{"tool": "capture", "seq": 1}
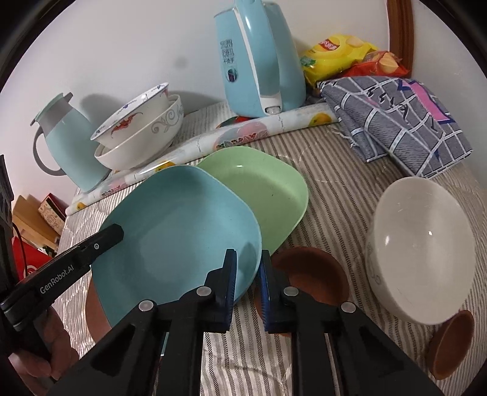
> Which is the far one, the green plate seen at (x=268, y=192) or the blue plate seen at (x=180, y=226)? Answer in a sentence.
The green plate is further away.
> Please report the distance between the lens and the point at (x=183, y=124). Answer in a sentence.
The camera is 35.8 cm from the point at (x=183, y=124).
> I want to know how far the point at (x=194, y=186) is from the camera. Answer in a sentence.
It's roughly 16.7 cm from the lens.
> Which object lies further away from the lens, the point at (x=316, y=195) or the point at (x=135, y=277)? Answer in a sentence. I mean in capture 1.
The point at (x=316, y=195) is further.
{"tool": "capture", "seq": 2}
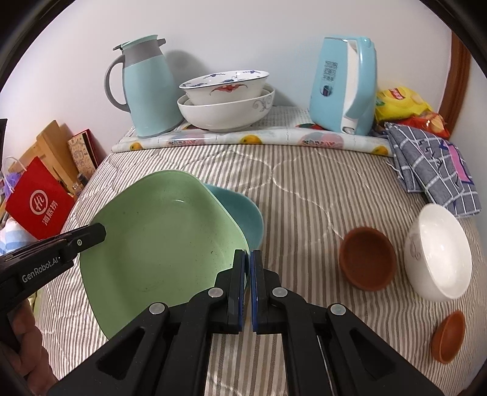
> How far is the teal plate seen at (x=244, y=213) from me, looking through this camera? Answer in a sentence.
That's 19.1 cm.
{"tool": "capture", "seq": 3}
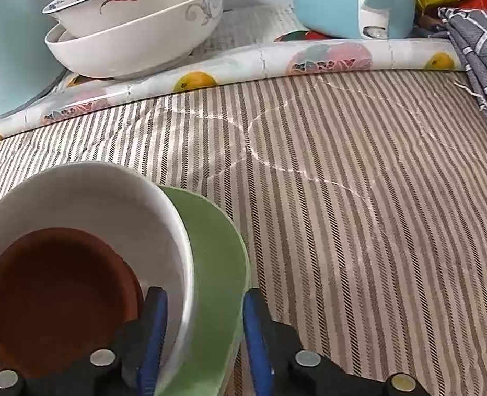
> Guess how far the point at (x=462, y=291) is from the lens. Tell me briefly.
Close to 15.9 cm.
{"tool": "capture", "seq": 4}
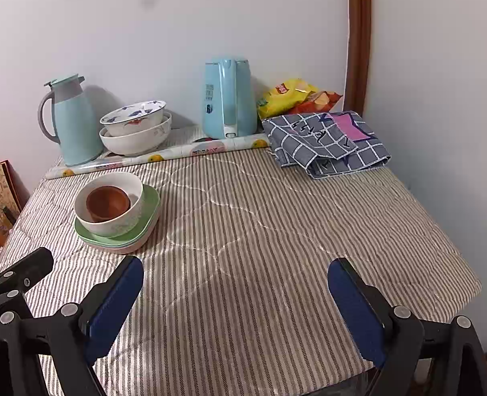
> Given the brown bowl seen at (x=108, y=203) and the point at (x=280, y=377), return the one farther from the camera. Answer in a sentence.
That's the brown bowl seen at (x=108, y=203).
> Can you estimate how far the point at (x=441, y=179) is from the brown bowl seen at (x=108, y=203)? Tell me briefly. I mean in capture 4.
roughly 71.2 cm
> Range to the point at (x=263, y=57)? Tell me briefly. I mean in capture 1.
15.9 cm from the camera.
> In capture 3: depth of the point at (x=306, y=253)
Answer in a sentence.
The depth is 18.5 cm.
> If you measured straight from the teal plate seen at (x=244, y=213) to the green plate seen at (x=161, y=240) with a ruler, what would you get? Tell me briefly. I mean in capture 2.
About 8.6 cm, straight-line.
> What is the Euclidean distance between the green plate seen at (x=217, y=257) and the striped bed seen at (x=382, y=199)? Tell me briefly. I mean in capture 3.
Looks like 11.9 cm.
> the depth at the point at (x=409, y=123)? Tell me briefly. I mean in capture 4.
Roughly 54.1 cm.
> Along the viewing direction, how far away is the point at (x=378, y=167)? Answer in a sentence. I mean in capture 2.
The depth is 27.1 cm.
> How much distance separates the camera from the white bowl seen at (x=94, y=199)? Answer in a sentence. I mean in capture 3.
The white bowl seen at (x=94, y=199) sits about 14.1 cm away.
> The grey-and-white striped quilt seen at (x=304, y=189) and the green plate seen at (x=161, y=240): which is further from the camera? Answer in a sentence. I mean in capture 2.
The grey-and-white striped quilt is further.
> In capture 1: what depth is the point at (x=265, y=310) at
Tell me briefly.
Around 7.1 cm.
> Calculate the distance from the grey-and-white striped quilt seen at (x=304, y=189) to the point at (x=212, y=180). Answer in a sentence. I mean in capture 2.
It's about 13.4 cm.
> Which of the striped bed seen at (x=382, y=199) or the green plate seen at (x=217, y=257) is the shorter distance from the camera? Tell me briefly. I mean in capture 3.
Closer: the green plate
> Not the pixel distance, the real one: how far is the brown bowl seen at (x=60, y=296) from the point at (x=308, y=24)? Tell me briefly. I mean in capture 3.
Straight line: 34.8 cm.
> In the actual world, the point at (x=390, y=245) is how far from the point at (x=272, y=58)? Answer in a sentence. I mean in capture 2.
I'd say 44.3 cm.
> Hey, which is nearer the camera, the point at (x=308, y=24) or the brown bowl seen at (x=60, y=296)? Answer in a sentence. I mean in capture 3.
It looks like the brown bowl seen at (x=60, y=296) is nearer.
